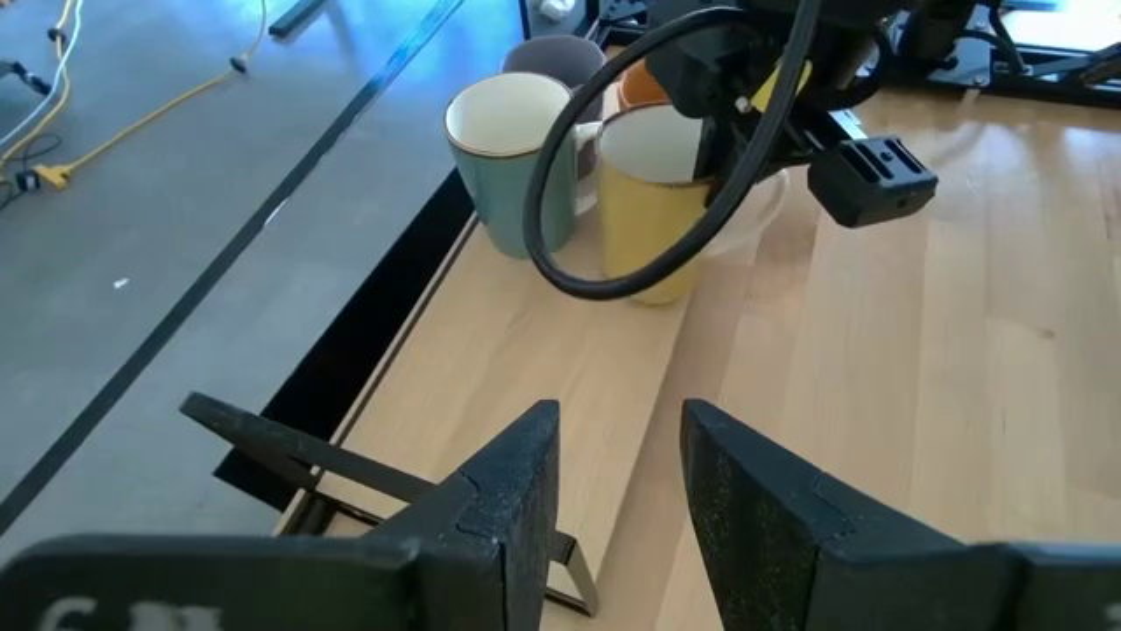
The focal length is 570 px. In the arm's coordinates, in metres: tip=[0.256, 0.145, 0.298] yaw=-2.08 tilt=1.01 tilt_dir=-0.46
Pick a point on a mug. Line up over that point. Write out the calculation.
Mug: at (500, 114)
Going straight down, the gripper lands: below the picture
Error right in the picture: about -0.068 m
Error up in the picture: about 0.311 m
Picture right, in the arm's axes = (cos(yaw), sin(yaw)) = (cos(-2.08), sin(-2.08)) = (-0.487, -0.873)
Picture up, in the arm's axes = (-sin(yaw), cos(yaw)) = (0.873, -0.487)
Move = error right * picture right + error up * picture up = -0.068 * (-0.487, -0.873) + 0.311 * (0.873, -0.487) = (0.305, -0.092) m
Target = tip + move = (0.256, 0.145) + (0.305, -0.092) = (0.561, 0.053) m
Length of the move = sqrt(0.305^2 + (-0.092)^2) = 0.319 m
Lined up before moving (within 0.02 m)? 0.319 >= 0.02, so no
